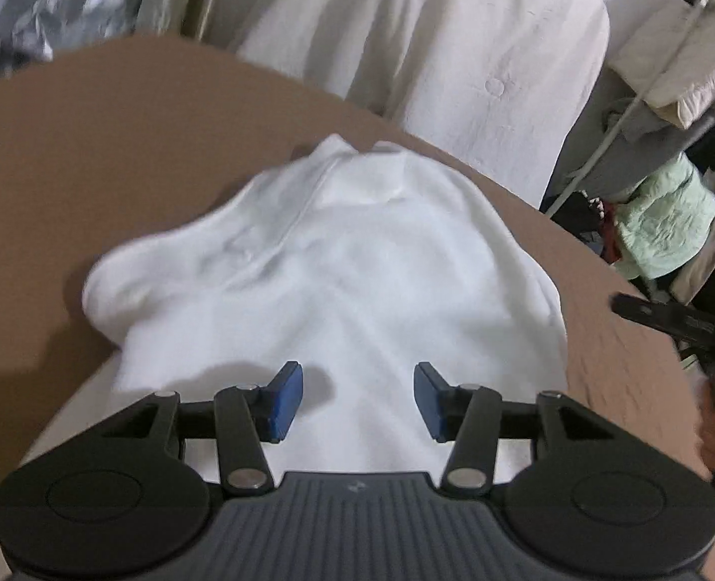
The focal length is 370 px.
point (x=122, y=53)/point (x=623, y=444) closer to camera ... Point (x=623, y=444)
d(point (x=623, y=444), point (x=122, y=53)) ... 668 mm
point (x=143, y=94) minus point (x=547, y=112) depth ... -412 mm
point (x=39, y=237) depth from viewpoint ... 185 mm
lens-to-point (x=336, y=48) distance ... 734 mm
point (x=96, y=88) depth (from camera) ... 317 mm
